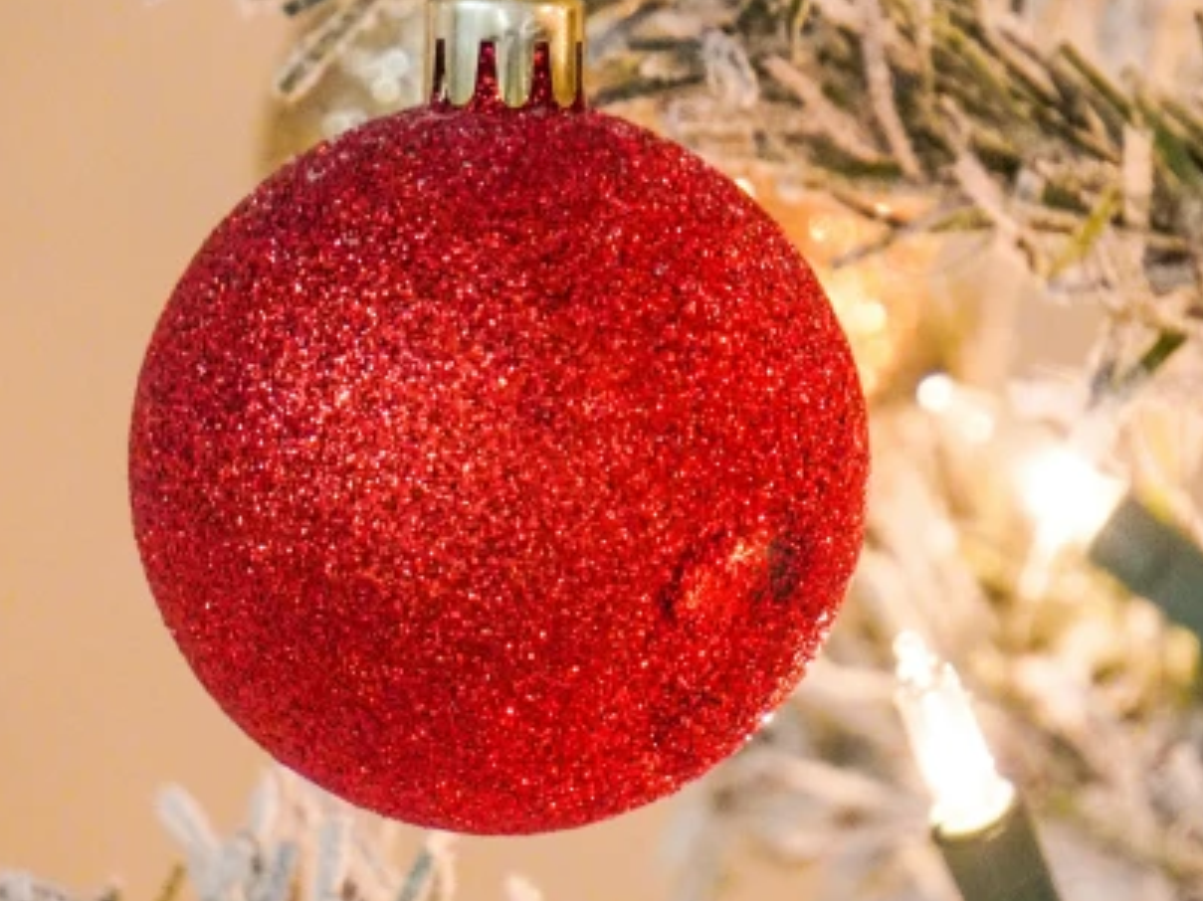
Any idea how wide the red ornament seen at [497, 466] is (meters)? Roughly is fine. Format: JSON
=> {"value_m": 0.06}
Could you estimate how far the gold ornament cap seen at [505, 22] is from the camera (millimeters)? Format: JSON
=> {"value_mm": 241}
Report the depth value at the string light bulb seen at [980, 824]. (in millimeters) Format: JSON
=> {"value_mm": 297}
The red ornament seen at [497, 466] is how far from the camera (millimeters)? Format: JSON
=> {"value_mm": 221}
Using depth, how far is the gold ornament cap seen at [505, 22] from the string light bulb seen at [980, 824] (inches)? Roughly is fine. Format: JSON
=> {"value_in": 4}
